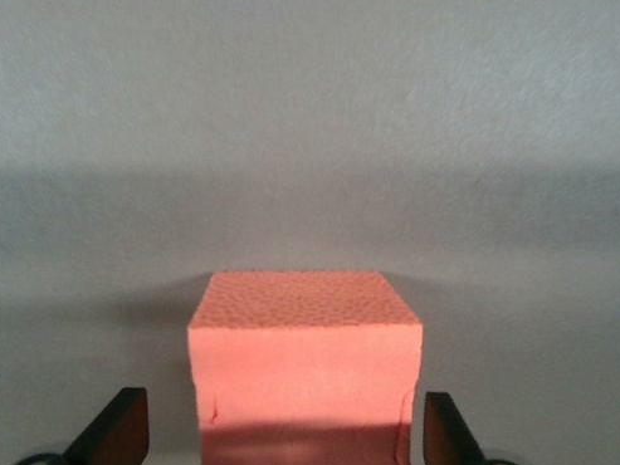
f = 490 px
1. Give me the range from the camera to the orange block at [304, 356]. (in inches) Number only.
4.6
2. Depth comparison between the spot at pixel [226, 383] and the spot at pixel [535, 121]: which is farther?
spot at pixel [535, 121]
3. The spot at pixel [103, 280] farther than the spot at pixel [450, 429] by? (in inches) Number only.
1.6
4. Tell me how far into the scene the spot at pixel [14, 59] sits, measured from the camera. (in inches) Number only.
6.1
5. I'd like the distance from the camera to the spot at pixel [357, 11]. (in inches) Number only.
6.2
6. From where this photo was taken, how far away is the spot at pixel [111, 102]? (in inches) Number only.
6.3
7. need distance the spot at pixel [14, 59] to the orange block at [304, 356]
(in inches) Number only.
5.2
